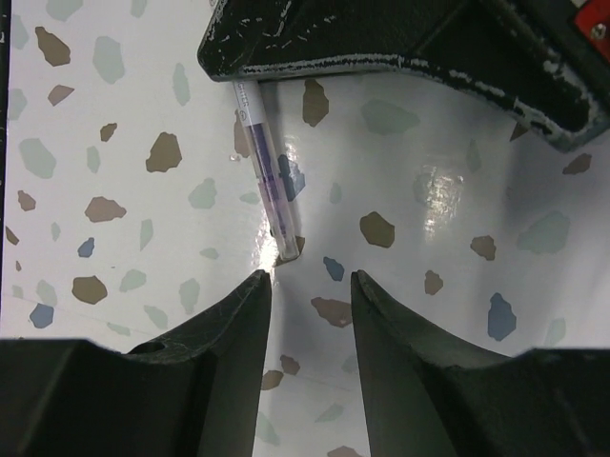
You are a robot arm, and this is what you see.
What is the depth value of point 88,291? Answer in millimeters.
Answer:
182 millimeters from the camera.
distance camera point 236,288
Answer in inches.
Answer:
The depth is 5 inches.
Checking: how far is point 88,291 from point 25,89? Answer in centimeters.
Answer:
approx 10 centimeters
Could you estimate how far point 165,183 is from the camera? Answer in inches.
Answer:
7 inches or so.
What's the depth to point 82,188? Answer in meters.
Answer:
Roughly 0.17 meters from the viewpoint.
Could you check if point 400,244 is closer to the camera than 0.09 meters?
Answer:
Nope
